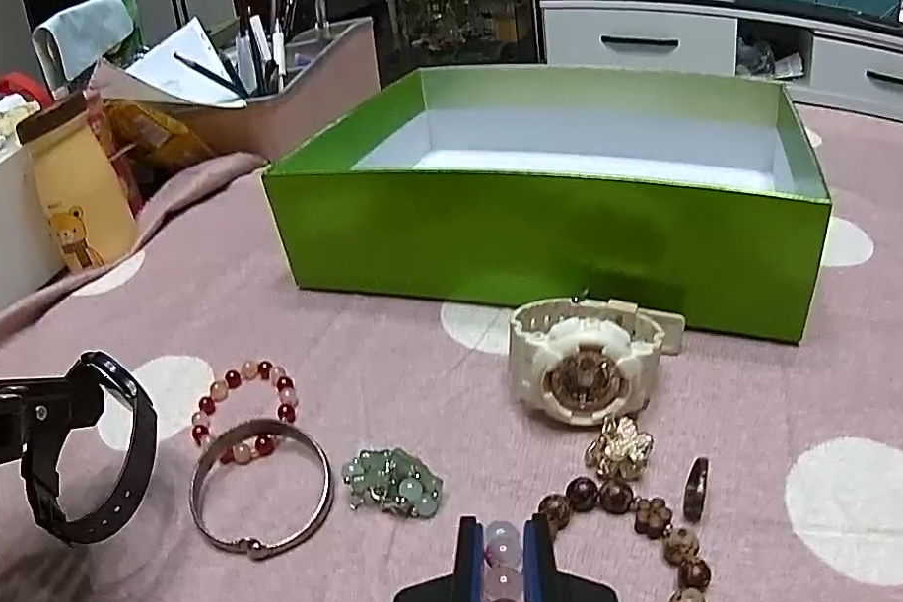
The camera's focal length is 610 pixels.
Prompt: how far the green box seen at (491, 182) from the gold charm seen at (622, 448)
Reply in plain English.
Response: Roughly 12.7 cm in a straight line.

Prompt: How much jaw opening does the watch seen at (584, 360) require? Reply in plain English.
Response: About 5.8 cm.

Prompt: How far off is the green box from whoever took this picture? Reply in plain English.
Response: The camera is 25.3 cm from the green box.

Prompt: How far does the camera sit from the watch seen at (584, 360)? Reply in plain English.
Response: I'd say 22.2 cm.

